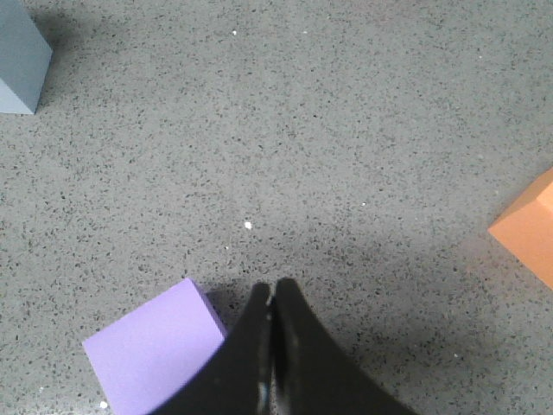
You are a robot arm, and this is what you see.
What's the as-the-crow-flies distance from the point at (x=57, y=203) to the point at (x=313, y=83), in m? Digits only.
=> 0.211
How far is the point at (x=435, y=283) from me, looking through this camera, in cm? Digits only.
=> 28.6
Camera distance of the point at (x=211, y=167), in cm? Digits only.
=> 31.4
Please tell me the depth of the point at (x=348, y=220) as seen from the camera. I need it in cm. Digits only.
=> 30.1
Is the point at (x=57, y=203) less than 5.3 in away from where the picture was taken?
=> no
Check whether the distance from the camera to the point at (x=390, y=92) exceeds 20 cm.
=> yes
